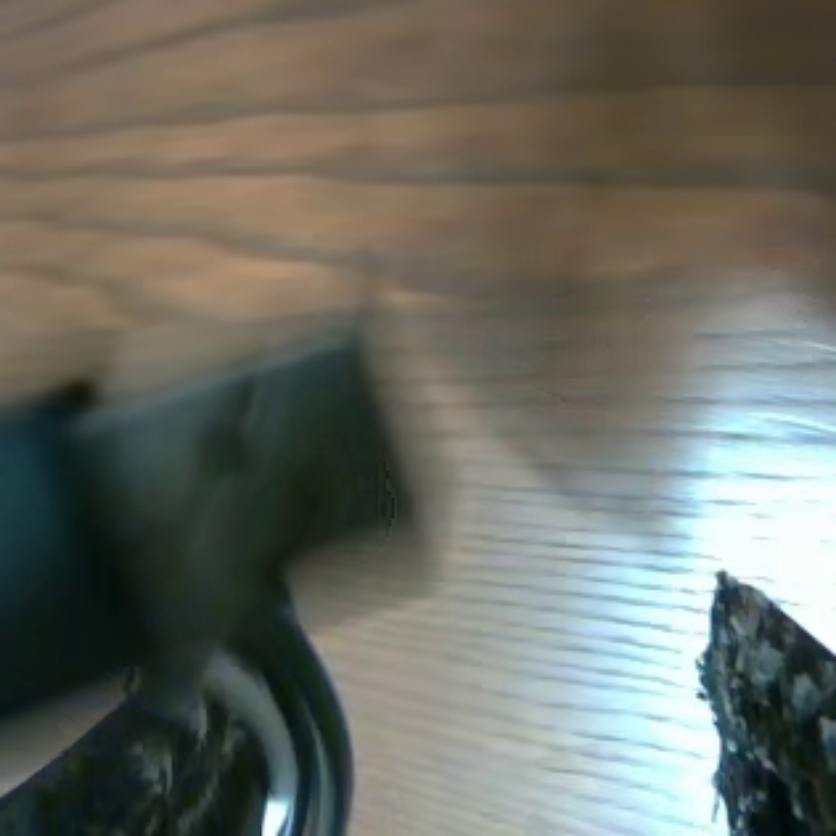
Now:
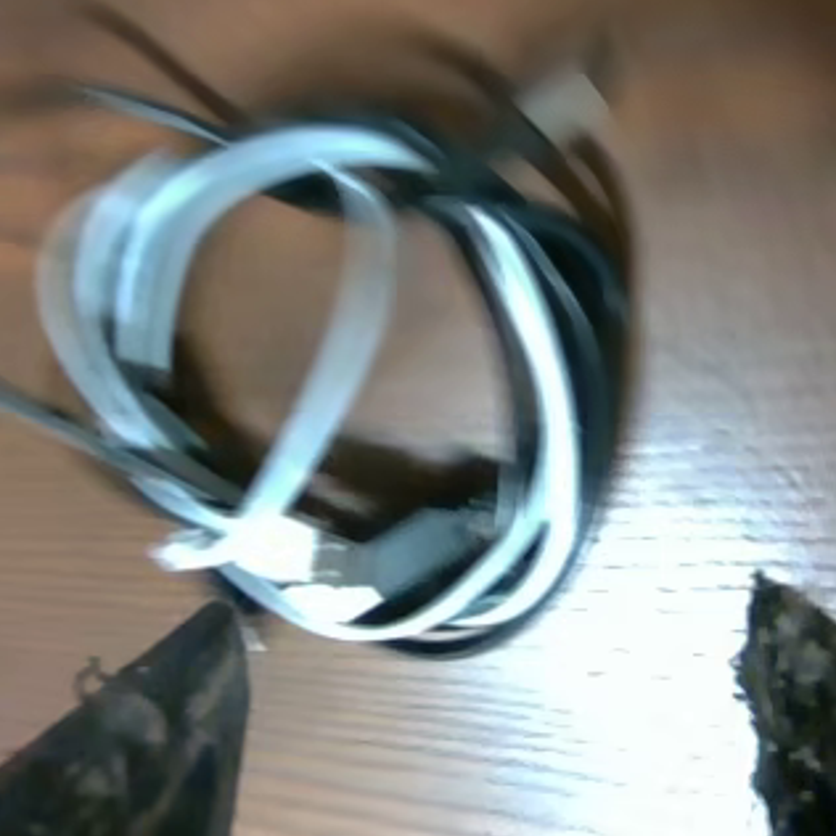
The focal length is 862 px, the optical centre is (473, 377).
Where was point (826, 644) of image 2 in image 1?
on the gripper
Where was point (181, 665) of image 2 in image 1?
on the gripper
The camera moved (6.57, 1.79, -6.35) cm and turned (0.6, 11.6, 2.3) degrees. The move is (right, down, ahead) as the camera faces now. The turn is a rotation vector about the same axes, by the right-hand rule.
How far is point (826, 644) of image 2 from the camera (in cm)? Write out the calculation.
Same point in image 1: it moves with the camera, so can't triangulate
Depth ≈ 8.4 cm
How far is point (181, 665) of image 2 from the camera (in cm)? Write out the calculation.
Same point in image 1: it moves with the camera, so can't triangulate
Depth ≈ 8.6 cm
